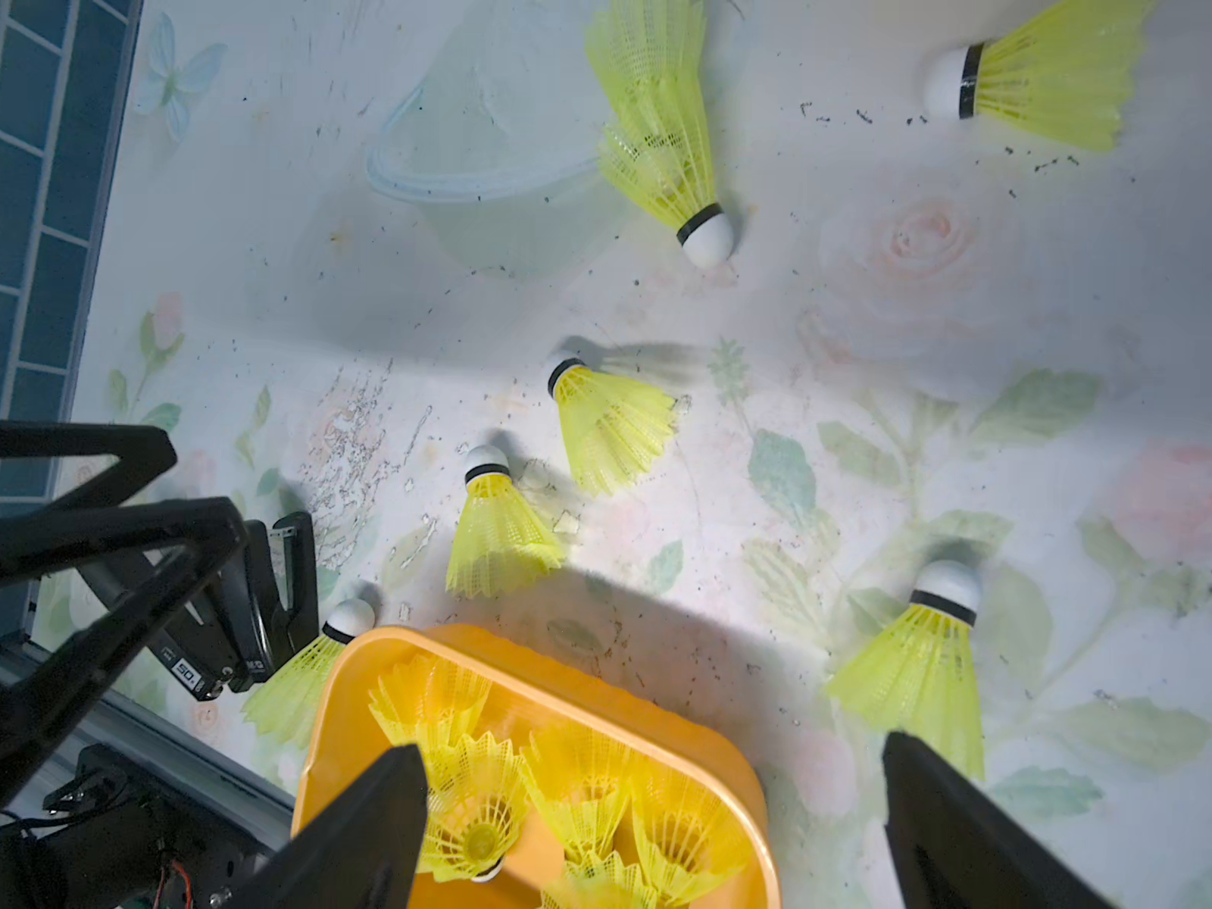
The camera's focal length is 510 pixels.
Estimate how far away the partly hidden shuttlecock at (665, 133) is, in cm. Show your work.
True size ≈ 5.5 cm
Edge pixels: (603, 141), (707, 128)
Size in the image = √((707 - 603)² + (141 - 128)²) = 105 px
Distance = focal length × true size / size in the image = 510 × 5.5 / 105 = 26.7 cm
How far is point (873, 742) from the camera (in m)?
0.25
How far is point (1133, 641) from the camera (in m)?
0.22
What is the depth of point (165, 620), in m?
0.13
